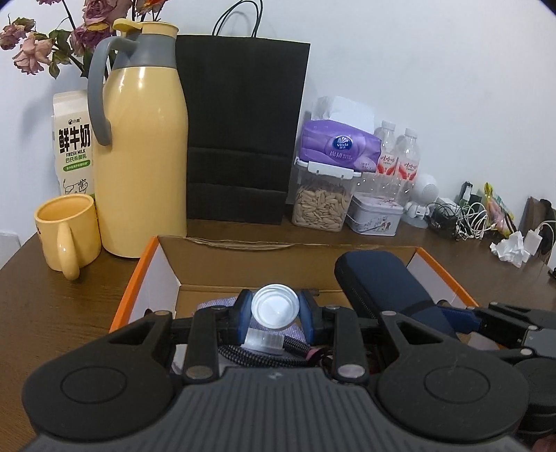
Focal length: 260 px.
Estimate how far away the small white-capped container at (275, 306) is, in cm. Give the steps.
Physical size: about 2.5 cm
Edges: (275, 284), (275, 330)
Apparent size = 330 - 284 = 46 px
Distance = focal length * physical size / apparent size = 260 * 2.5 / 46 = 14.1 cm
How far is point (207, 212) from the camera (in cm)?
45.4
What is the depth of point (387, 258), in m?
0.19
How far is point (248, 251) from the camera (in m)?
0.27
